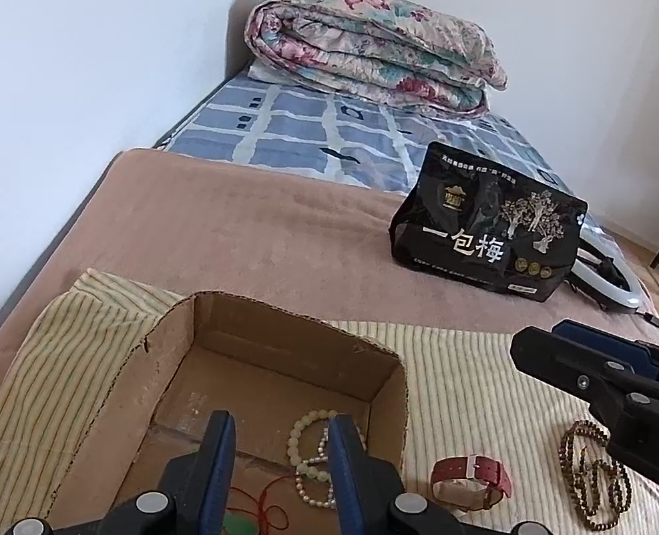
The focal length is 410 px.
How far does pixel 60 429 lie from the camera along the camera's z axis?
0.761 ft

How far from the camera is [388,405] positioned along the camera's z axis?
0.920ft

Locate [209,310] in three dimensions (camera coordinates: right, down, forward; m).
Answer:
(-0.089, 0.031, 0.296)

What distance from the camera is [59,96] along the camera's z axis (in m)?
0.344

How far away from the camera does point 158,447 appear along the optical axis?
0.800 feet

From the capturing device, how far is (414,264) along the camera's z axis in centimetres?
49.1

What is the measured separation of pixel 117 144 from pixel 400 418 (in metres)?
0.519

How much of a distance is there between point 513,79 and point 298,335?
164.3cm

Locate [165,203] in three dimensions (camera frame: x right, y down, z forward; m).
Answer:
(-0.199, -0.083, 0.475)

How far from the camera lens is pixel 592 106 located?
1.477 m

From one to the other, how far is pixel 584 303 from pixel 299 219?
44.6 centimetres

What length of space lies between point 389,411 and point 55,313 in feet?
0.960

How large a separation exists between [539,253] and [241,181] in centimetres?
40.3

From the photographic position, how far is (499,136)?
125.9cm

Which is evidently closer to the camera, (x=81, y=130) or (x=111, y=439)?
(x=111, y=439)

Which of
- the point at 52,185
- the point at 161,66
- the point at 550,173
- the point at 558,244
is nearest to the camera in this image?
the point at 52,185

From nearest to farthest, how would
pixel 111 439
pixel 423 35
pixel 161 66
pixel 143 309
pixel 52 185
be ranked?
pixel 111 439 → pixel 143 309 → pixel 52 185 → pixel 161 66 → pixel 423 35

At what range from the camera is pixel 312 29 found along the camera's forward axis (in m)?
0.978

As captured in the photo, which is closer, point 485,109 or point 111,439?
point 111,439

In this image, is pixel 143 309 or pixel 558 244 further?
pixel 558 244

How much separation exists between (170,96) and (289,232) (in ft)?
1.381

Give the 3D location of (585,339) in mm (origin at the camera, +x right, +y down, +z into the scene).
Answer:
(123, 30, 167)

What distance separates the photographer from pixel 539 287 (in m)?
0.494
